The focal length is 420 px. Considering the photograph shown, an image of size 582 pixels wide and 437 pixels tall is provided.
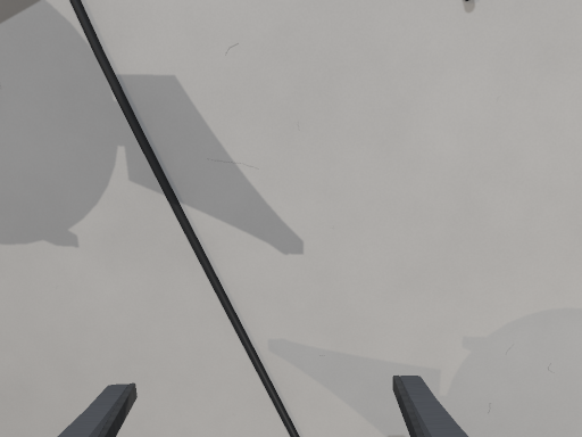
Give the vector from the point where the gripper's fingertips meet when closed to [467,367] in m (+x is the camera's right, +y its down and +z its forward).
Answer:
(0.081, 0.013, 0.052)

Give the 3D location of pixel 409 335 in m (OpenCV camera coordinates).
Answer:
(0.049, 0.048, 0.175)

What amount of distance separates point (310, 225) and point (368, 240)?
0.93 inches

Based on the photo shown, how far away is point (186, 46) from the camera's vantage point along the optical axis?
0.513 ft

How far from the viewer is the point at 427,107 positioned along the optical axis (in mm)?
154

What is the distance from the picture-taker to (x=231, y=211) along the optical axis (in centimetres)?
17.0

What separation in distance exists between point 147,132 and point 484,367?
166 millimetres

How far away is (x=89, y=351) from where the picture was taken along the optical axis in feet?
0.625

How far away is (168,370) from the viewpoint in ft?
0.621

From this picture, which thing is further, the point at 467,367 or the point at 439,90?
the point at 467,367

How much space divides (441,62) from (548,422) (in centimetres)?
15.5

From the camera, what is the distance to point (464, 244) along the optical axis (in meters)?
0.165

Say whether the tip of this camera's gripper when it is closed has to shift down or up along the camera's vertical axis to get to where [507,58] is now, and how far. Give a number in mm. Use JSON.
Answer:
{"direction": "up", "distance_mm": 105}

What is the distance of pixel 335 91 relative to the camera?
0.156 m

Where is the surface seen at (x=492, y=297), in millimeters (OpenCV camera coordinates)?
(80, 31, 169)

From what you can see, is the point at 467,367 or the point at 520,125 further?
the point at 467,367

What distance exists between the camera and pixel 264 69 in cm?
15.6

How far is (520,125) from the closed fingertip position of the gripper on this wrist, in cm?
12.5

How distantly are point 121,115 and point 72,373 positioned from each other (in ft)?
0.393

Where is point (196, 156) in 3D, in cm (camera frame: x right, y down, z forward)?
(-3.7, -2.4, 16.6)

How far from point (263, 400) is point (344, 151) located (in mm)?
114

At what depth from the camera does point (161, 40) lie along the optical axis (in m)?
0.157

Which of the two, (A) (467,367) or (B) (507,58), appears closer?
(B) (507,58)

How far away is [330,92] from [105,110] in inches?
3.43
